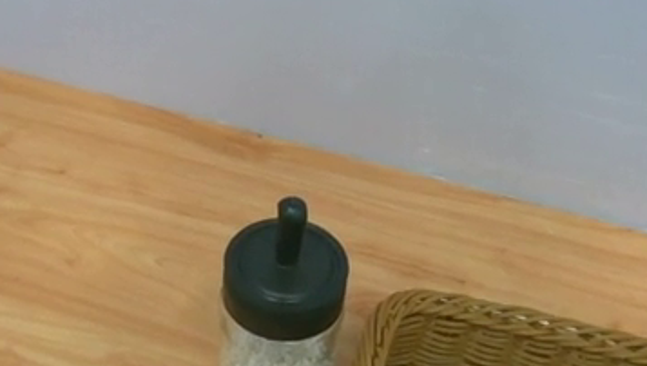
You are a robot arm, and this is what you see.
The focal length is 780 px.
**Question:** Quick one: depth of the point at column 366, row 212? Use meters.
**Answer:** 0.567

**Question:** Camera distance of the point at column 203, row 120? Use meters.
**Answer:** 0.625

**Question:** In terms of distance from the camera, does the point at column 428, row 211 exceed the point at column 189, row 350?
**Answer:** Yes.

